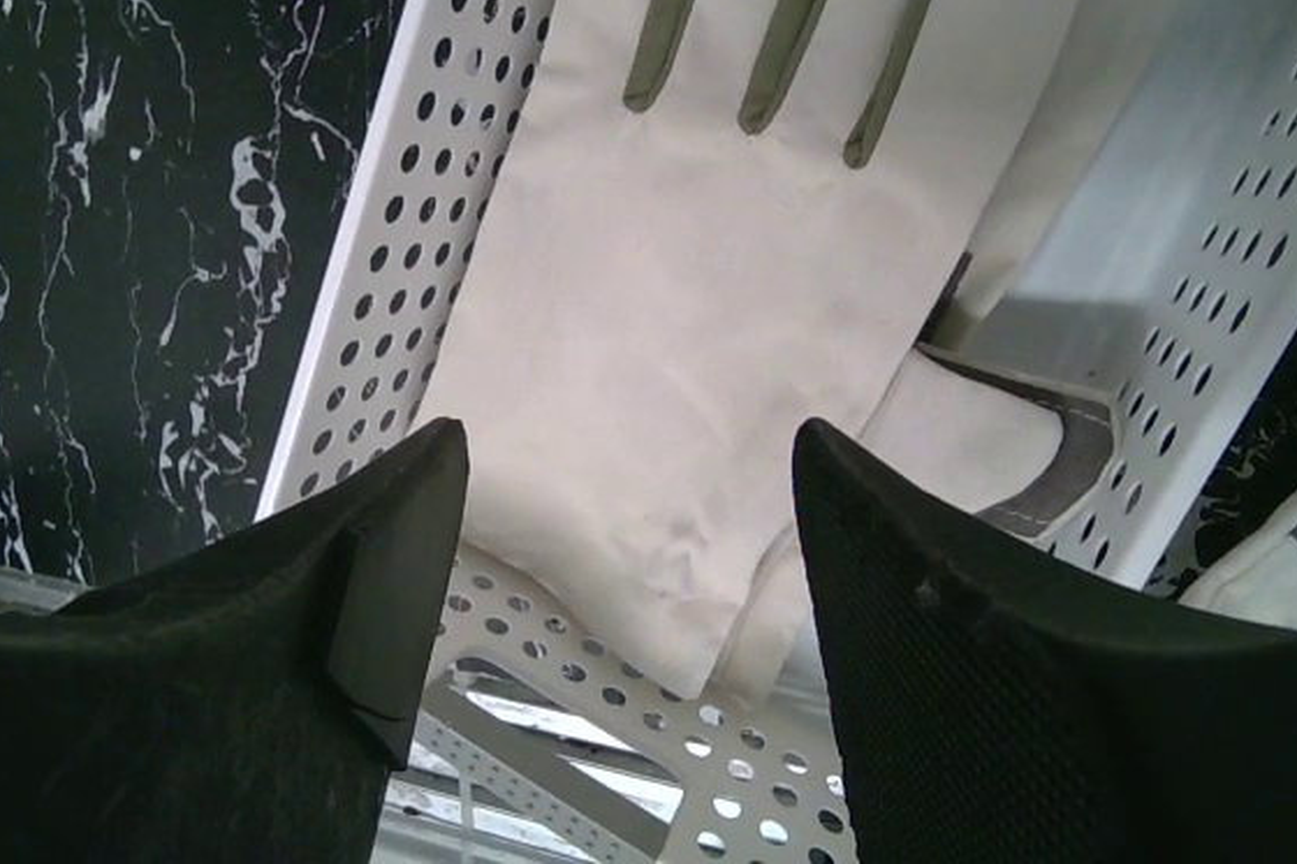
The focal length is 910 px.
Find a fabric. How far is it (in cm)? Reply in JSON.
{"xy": [686, 286], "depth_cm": 28.0}
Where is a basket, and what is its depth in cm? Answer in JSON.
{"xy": [1166, 295], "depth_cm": 24.0}
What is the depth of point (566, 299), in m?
0.291
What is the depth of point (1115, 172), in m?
0.250
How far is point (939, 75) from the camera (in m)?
0.231
